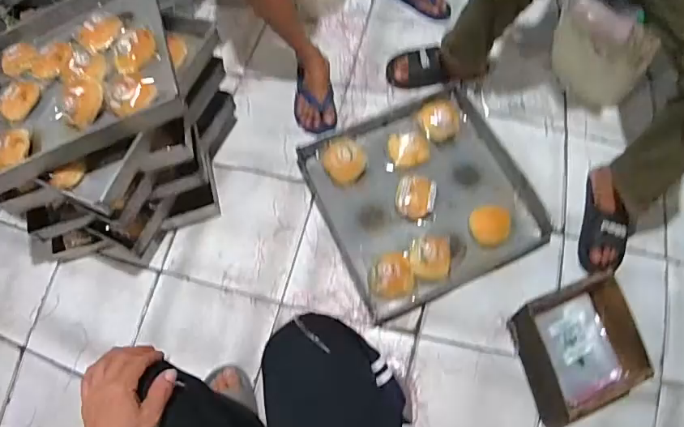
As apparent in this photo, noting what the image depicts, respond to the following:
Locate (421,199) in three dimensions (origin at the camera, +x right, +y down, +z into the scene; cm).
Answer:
(17.6, -3.0, 109.0)

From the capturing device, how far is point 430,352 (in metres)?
0.98

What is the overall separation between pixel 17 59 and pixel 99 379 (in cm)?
85.7

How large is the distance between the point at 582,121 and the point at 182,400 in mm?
1192

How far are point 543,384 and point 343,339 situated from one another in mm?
513

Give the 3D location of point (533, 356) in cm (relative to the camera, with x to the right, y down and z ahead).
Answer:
(38.6, 28.0, 91.1)

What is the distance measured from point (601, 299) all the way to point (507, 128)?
1.625 ft

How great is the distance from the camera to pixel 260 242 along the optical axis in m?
1.12

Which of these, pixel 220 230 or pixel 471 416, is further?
pixel 220 230

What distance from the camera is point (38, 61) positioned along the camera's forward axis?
3.012ft

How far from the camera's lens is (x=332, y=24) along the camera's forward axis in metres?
1.40

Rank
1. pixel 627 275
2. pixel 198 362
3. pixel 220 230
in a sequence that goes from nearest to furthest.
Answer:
pixel 627 275 → pixel 198 362 → pixel 220 230

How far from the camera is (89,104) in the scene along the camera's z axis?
0.84m

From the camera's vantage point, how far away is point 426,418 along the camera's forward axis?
3.043 feet

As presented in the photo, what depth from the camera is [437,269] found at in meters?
1.03

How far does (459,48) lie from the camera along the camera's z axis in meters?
1.06

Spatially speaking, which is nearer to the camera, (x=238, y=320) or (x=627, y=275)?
(x=627, y=275)

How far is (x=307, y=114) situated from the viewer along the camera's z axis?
1.23 metres

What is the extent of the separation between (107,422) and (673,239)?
127.0cm

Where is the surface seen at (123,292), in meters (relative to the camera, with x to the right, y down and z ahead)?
(-0.516, 0.188, 1.092)

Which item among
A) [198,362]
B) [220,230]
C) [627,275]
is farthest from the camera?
[220,230]

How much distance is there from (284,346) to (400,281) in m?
0.49
